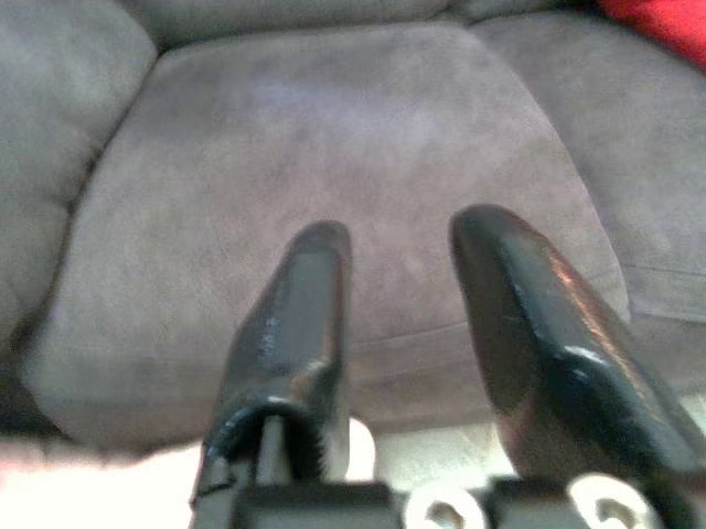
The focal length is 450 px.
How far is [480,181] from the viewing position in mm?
404

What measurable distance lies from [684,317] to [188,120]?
515 millimetres

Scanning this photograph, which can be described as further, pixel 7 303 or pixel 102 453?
pixel 102 453

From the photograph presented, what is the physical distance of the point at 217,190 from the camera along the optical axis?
395 millimetres

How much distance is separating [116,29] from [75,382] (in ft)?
1.467

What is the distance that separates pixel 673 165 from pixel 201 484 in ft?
1.659

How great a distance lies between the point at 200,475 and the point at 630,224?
1.454 ft

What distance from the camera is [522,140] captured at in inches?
17.43

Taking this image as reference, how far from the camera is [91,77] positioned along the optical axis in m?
0.475

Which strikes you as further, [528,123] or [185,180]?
[528,123]

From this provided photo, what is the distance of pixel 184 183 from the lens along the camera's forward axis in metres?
0.402

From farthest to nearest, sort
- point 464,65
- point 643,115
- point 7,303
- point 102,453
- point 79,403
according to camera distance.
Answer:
point 464,65, point 643,115, point 102,453, point 79,403, point 7,303

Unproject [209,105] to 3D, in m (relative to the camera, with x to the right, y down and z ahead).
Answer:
(-0.157, -0.160, 0.483)

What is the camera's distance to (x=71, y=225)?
383 millimetres

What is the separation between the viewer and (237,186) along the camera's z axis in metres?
0.396

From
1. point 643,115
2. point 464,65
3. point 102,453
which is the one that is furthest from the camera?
point 464,65

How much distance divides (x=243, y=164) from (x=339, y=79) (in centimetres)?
17.0

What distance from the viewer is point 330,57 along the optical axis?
0.551 m

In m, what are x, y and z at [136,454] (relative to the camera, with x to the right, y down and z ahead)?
(-0.203, 0.189, 0.410)

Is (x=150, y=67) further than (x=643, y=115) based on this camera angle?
Yes

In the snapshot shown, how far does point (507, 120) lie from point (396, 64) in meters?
0.157

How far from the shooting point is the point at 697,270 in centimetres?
39.1

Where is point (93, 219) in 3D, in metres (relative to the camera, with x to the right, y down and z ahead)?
(-0.227, -0.028, 0.386)
